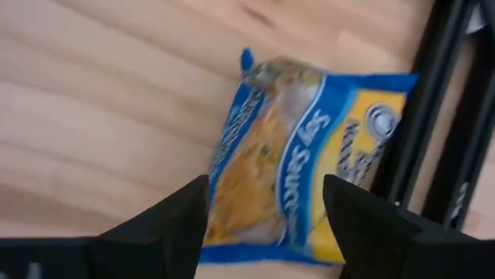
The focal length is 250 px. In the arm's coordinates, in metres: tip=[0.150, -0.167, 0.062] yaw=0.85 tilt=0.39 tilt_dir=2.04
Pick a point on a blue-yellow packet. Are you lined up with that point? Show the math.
Blue-yellow packet: at (298, 155)
Spot straight below the gripper: (258, 176)
Offset right in the picture ≈ 0.021 m
Offset up in the picture ≈ 0.011 m
Picture right, in the arm's axes = (cos(yaw), sin(yaw)) = (cos(0.85), sin(0.85)) = (0.660, 0.751)
Picture up, in the arm's axes = (-sin(yaw), cos(yaw)) = (-0.751, 0.660)
Move = offset right × picture right + offset up × picture up = 0.021 × (0.660, 0.751) + 0.011 × (-0.751, 0.660) = (0.006, 0.023) m
Target = tip + move = (0.150, -0.167) + (0.006, 0.023) = (0.156, -0.144) m
Distance to move = √(0.006² + 0.023²) = 0.024 m
Lined up (within 0.02 m)? 0.024 ≥ 0.02, so no
